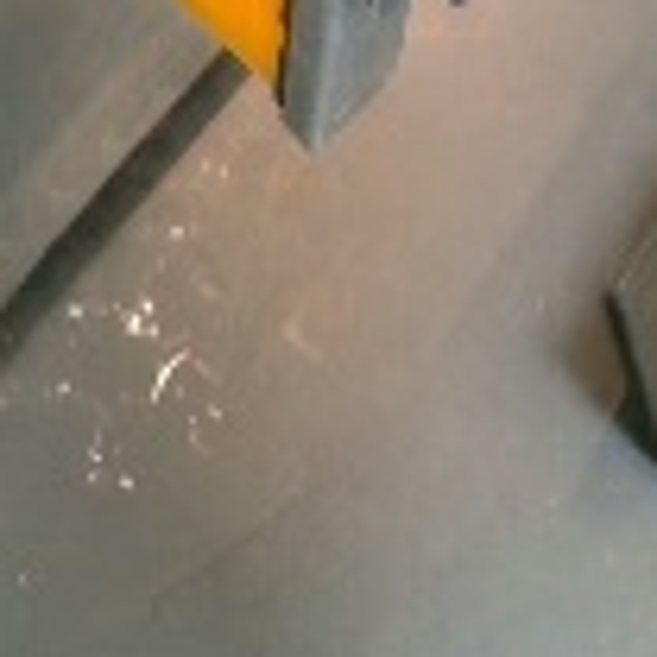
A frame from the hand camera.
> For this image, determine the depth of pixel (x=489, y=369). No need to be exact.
28 cm
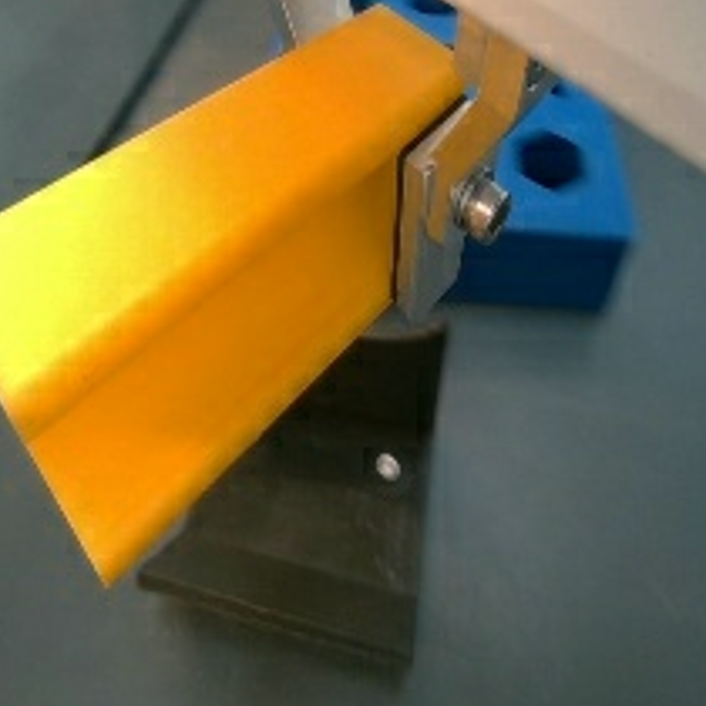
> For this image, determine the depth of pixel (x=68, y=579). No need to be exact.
26 cm
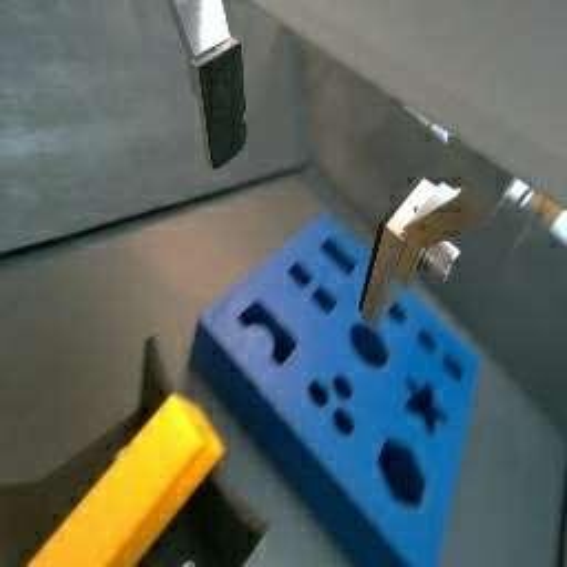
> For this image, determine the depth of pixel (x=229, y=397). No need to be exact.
30 cm
